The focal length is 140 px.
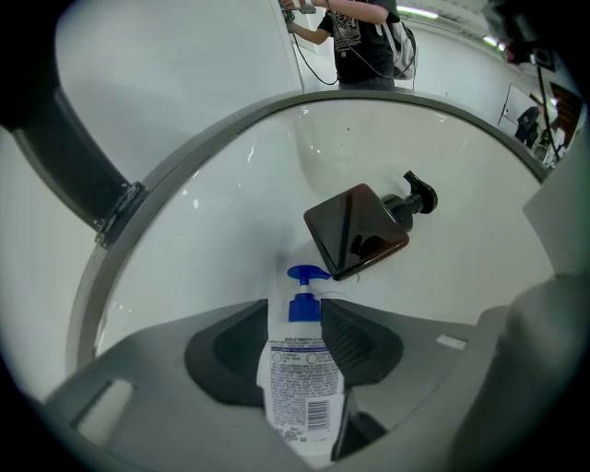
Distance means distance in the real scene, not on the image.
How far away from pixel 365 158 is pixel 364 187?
7.2cm

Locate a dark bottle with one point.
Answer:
[355, 230]

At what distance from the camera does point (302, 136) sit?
166mm

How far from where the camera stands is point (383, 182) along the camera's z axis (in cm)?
16.0

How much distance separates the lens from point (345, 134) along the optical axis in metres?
0.15

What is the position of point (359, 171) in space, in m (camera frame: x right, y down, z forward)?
(0.085, -0.084, 0.167)

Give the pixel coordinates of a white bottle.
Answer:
[299, 392]

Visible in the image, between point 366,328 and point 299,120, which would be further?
point 299,120

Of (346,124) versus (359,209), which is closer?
(359,209)

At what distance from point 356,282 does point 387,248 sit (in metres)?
0.07

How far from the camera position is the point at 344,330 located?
64 millimetres

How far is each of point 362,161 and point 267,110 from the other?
14.0 centimetres

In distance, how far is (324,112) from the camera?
0.14 metres

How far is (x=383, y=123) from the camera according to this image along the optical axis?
12.7 cm

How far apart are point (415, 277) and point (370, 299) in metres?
0.06

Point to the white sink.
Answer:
[203,230]

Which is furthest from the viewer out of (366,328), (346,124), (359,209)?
(346,124)

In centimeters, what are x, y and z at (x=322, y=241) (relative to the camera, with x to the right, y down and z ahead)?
(2.2, 0.5, 11.5)

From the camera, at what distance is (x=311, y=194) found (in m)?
0.19

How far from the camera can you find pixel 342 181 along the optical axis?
0.590 feet
